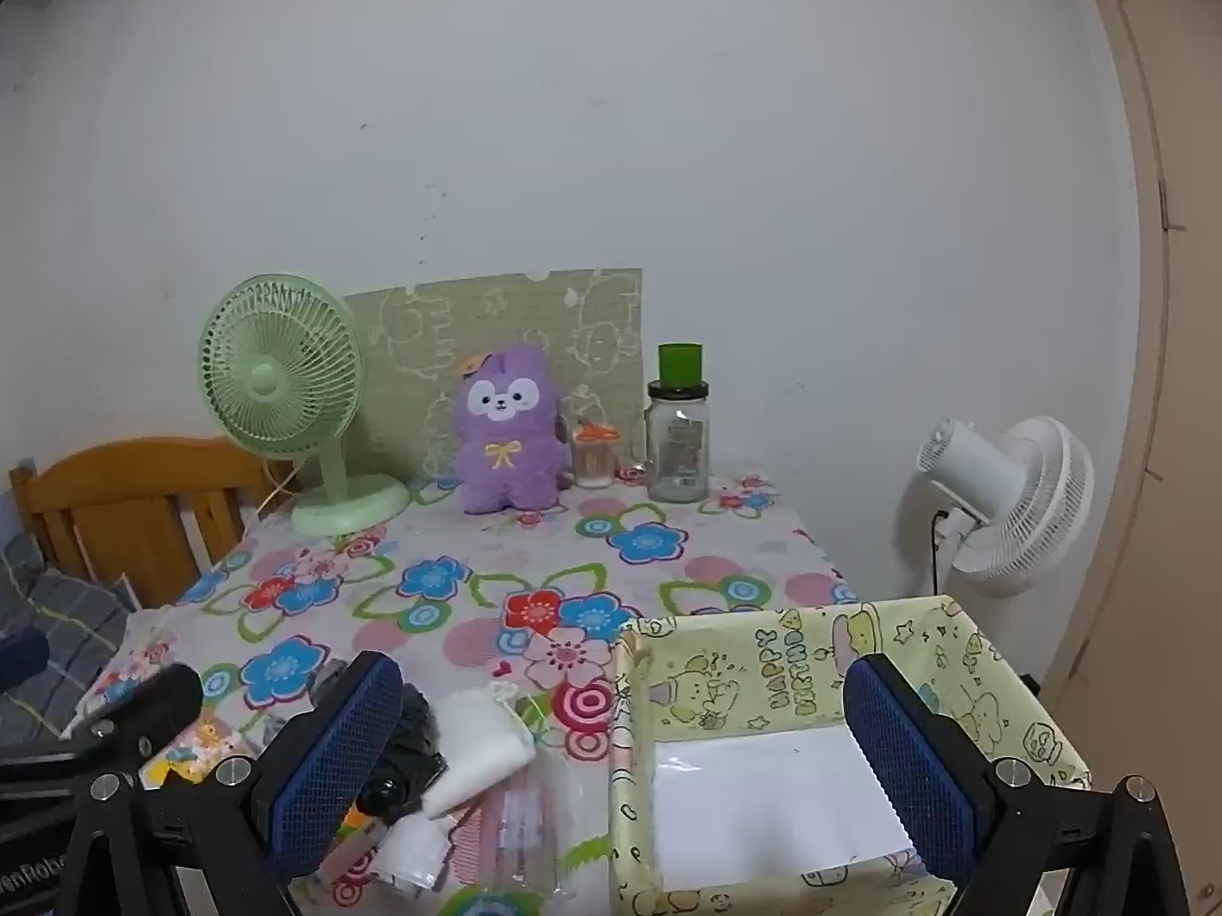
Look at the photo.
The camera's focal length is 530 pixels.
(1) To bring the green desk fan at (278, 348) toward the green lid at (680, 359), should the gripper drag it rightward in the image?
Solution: yes
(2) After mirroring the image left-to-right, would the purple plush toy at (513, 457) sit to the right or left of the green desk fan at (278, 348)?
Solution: left
